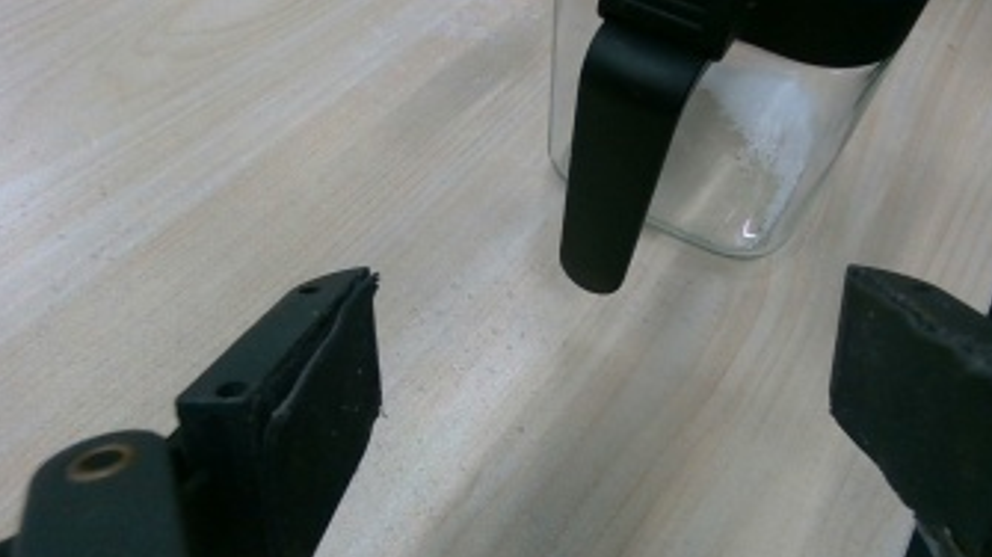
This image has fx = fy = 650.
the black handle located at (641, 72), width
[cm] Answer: Looks like 1.7 cm.
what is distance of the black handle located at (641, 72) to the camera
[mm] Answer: The camera is 105 mm from the black handle located at (641, 72).
